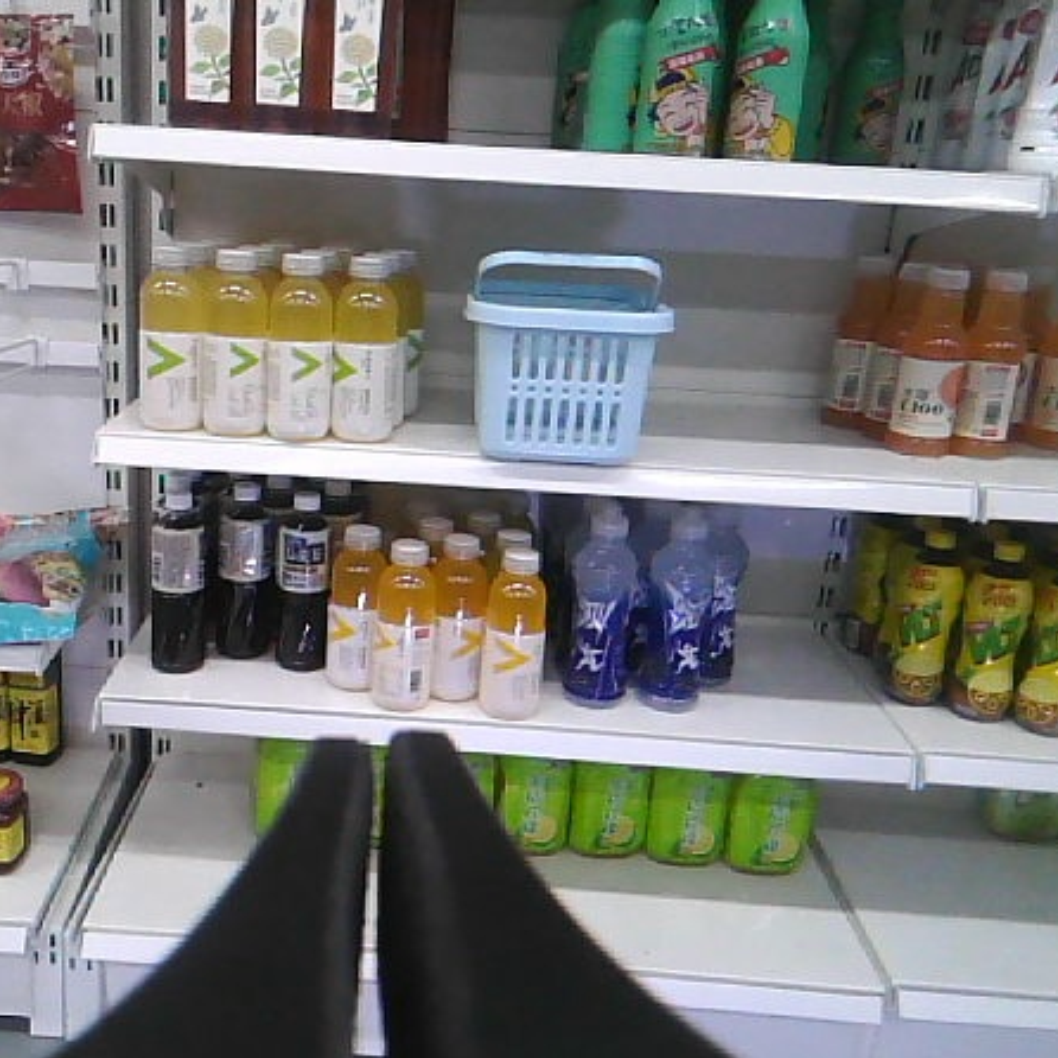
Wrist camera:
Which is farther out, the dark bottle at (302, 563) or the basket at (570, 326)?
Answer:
The farther one is the dark bottle.
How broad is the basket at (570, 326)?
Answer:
Just about 14.7 cm.
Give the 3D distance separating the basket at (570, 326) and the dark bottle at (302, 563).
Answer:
Just about 37.0 cm.
